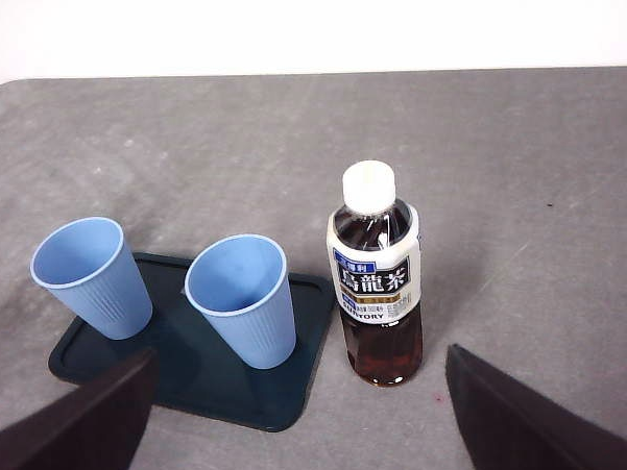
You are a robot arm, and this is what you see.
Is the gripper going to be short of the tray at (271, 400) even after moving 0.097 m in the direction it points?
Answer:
Yep
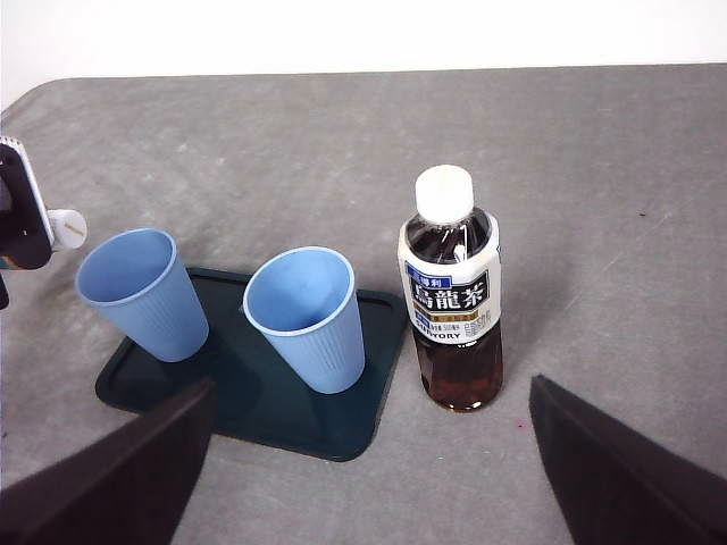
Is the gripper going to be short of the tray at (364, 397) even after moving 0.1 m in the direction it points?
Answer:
Yep
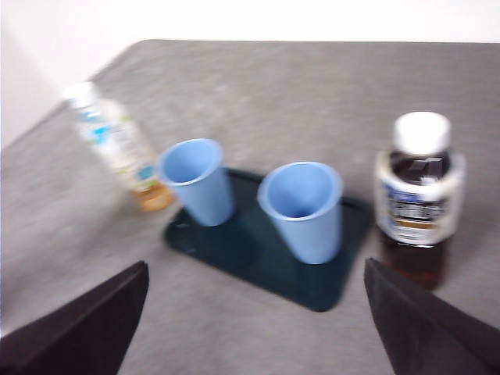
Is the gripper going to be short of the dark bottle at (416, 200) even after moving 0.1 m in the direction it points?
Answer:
Yep
